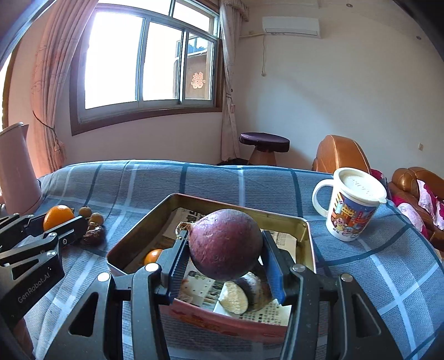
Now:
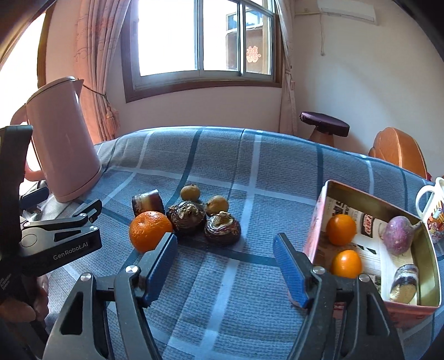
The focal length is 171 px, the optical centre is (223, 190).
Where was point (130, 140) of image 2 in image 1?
[60, 174]
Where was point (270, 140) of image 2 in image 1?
[144, 167]
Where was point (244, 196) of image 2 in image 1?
[118, 213]
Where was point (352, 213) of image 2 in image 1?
hidden
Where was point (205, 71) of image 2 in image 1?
[144, 102]
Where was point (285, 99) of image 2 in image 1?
[226, 123]
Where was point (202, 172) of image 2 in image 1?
[97, 197]
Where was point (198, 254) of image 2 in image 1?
[79, 251]
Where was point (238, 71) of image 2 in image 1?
[177, 99]
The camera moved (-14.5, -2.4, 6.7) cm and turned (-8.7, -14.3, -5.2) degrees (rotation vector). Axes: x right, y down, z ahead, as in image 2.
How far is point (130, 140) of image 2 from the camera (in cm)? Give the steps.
In image 1: (60, 174)
Lens distortion: too large to triangulate
Estimated depth ~ 31.0 cm
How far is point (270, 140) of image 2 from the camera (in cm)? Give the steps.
In image 1: (144, 167)
Lens distortion: too large to triangulate
Estimated depth ~ 26.0 cm
